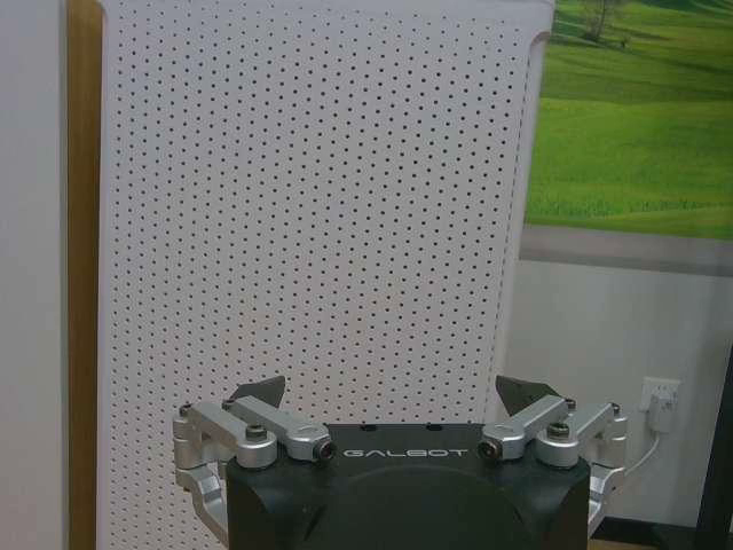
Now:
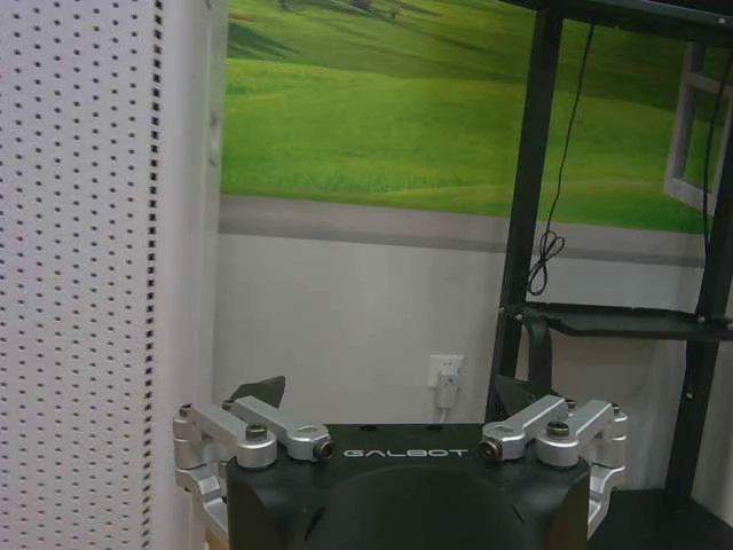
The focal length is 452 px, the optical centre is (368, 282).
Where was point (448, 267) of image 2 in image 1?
[668, 290]
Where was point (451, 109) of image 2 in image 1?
[680, 132]
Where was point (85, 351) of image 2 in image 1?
[442, 354]
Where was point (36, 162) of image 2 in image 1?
[422, 197]
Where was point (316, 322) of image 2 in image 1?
[530, 339]
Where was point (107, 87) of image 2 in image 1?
[483, 136]
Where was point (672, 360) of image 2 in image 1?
out of view
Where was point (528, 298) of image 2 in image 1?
out of view
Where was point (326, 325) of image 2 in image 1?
[540, 343]
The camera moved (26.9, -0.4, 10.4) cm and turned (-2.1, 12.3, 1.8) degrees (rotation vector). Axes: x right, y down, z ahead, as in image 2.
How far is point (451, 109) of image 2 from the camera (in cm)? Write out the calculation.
Match in image 1: (680, 132)
Lens distortion: small
With the camera's turn undone = (680, 132) rotated by (2.1, -12.3, -1.8) degrees = (552, 124)
Parallax in x = 552 - 451 = 101 px
Pixels from centre = 552 - 368 = 184 px
Depth = (focal length * move right - pixels from centre * move ahead) / parallax = (452 * 26.9 - 184 * 10.4) / 101 = (12158.8 - 1913.6) / 101 = 10245.2 / 101 = 101.4 cm
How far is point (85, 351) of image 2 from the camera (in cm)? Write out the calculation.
Match in image 1: (442, 354)
Lens distortion: small
With the camera's turn undone = (442, 354) rotated by (2.1, -12.3, -1.8) degrees = (346, 335)
Parallax in x = 346 - 85 = 261 px
Pixels from centre = 346 - 368 = -22 px
Depth = (focal length * move right - pixels from centre * move ahead) / parallax = (452 * 26.9 - (-22) * 10.4) / 261 = (12158.8 - (-228.8)) / 261 = 12387.6 / 261 = 47.5 cm
